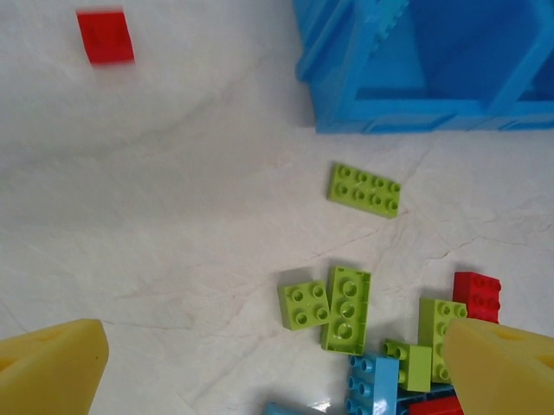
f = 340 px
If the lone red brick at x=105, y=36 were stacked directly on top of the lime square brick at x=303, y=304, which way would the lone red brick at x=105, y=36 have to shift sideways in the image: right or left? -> right
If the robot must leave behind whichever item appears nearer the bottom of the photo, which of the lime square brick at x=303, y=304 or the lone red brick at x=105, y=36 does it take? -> the lone red brick
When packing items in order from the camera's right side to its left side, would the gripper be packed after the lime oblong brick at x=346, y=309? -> yes
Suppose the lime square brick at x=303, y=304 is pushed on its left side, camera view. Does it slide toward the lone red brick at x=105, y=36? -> no
